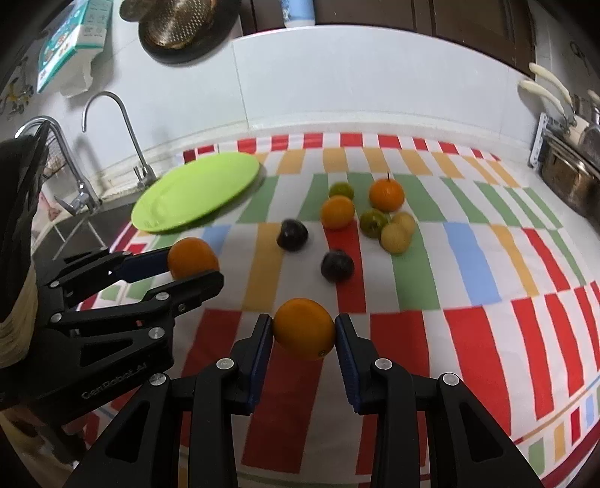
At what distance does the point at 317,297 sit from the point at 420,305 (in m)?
0.084

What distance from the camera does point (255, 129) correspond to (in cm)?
41.1

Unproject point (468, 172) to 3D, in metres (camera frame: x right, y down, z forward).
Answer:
(0.292, -0.152, 0.312)

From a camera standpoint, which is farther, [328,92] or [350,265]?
[328,92]

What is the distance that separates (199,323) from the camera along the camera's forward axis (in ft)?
0.575

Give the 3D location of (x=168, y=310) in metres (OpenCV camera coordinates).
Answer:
(-0.064, 0.025, 0.094)

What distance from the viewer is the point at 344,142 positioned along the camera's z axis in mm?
400

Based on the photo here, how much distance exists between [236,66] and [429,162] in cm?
40.4

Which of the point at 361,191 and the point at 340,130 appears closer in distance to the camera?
the point at 361,191

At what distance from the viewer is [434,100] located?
1.099 feet

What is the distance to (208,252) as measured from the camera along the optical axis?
0.144 m

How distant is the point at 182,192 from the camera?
0.336 metres

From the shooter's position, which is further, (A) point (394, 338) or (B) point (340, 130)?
(B) point (340, 130)

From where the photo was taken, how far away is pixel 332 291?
7.28 inches

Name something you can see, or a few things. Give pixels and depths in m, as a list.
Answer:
- smaller orange [304, 329]: 0.105 m

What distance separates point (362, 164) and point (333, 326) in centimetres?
29.9

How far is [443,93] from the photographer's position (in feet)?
1.040

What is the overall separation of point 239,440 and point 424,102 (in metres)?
0.570
